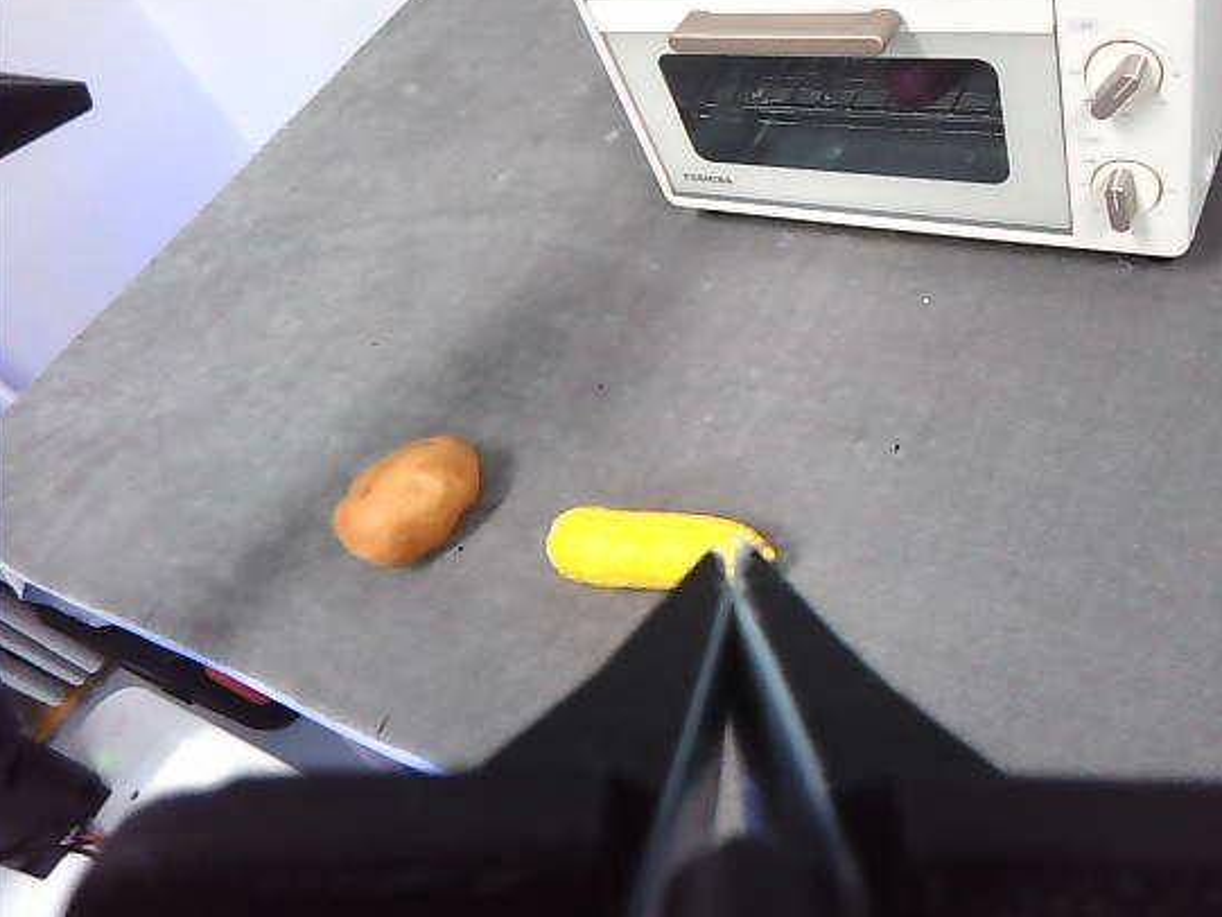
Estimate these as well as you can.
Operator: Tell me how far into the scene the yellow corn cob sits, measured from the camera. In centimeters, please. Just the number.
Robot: 55.0
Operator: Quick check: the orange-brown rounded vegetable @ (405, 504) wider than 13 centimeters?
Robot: no
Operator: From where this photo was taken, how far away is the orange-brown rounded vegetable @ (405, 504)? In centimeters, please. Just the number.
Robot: 60.7
